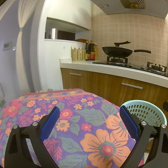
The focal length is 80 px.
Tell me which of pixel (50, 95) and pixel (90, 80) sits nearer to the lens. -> Pixel (50, 95) is the nearer one.
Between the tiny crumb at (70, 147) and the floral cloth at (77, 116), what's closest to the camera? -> The tiny crumb, it seems.
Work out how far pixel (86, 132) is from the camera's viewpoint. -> Maybe 0.175 metres.
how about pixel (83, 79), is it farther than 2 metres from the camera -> no
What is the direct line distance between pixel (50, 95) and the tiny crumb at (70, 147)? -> Approximately 0.274 metres.
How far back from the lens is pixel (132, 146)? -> 0.111 metres or so.
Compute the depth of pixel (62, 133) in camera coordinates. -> Roughly 0.170 metres from the viewpoint.
